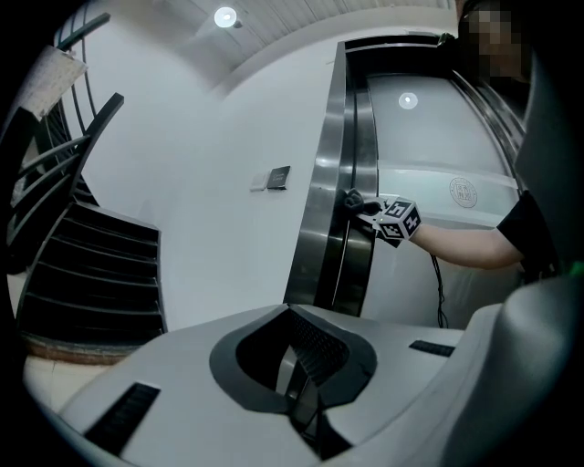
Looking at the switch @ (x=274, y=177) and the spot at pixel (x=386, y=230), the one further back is the switch @ (x=274, y=177).
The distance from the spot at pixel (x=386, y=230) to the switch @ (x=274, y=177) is 409mm.
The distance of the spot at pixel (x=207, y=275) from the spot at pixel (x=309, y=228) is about 542mm.
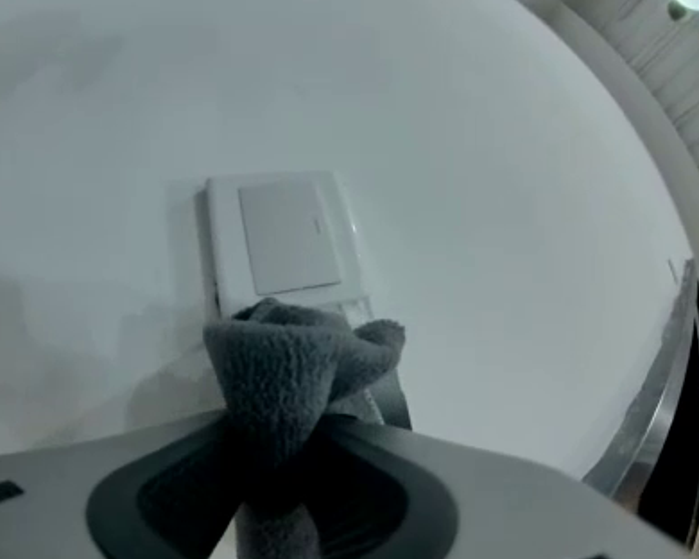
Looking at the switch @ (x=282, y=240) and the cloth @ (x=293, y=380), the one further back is the switch.
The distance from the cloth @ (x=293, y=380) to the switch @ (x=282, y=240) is 77mm.
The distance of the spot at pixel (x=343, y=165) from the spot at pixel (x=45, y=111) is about 226mm.
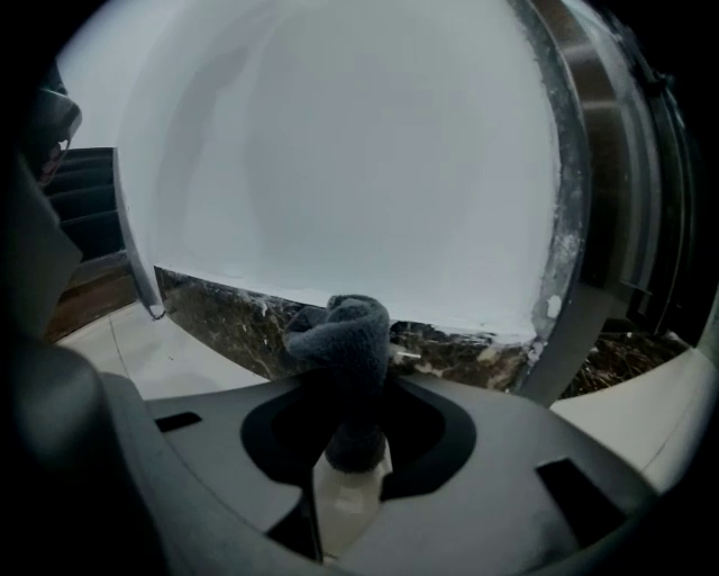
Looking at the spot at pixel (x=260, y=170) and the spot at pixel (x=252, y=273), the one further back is the spot at pixel (x=252, y=273).
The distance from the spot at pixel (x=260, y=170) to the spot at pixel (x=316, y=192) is 67mm.
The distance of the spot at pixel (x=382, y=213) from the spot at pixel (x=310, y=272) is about 74mm.
